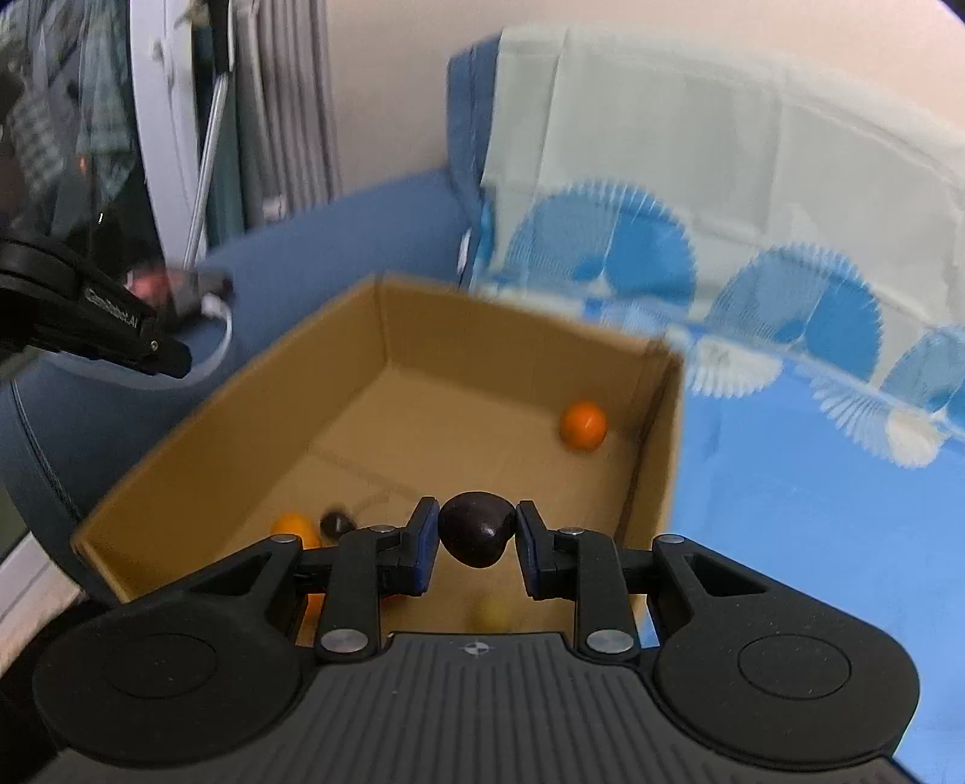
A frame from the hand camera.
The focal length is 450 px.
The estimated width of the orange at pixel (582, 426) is 4 cm.
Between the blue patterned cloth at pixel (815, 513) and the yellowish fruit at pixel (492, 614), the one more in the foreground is the yellowish fruit.
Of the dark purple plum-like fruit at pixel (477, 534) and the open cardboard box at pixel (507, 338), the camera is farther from the open cardboard box.
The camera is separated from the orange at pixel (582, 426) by 36 cm.
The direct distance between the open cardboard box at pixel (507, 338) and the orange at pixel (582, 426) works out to 10 cm.
